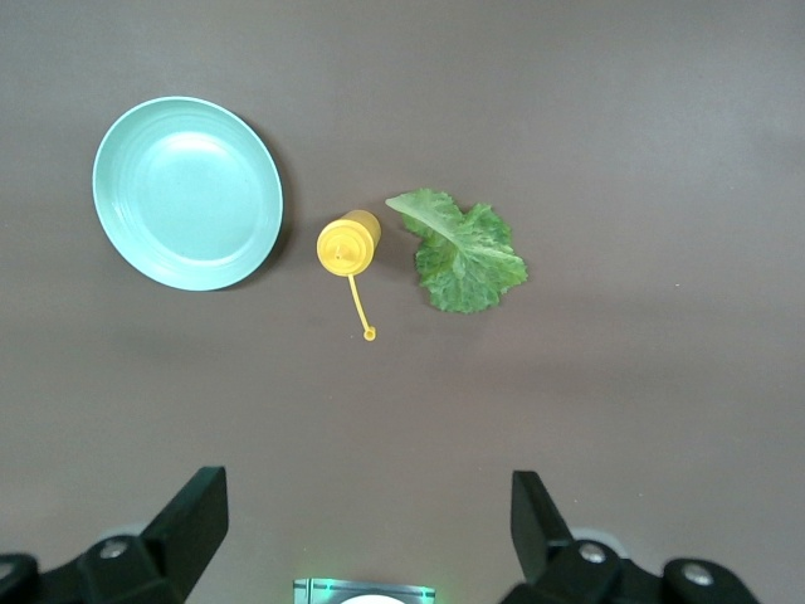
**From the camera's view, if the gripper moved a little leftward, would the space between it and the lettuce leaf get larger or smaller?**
larger

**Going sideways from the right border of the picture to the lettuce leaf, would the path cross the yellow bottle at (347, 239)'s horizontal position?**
no

